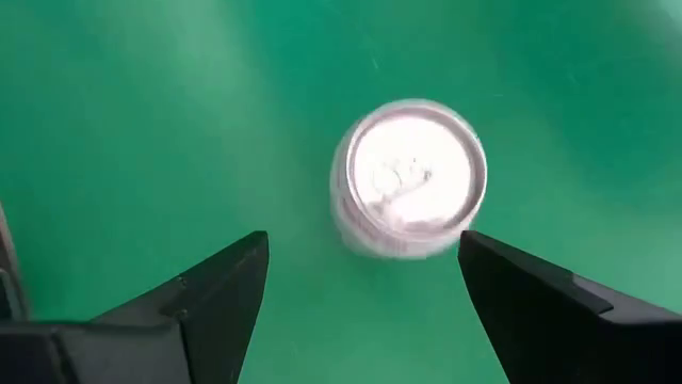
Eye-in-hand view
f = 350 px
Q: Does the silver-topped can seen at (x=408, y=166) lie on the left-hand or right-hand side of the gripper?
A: Right
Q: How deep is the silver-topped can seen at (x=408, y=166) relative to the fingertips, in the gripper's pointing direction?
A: 0.035 meters
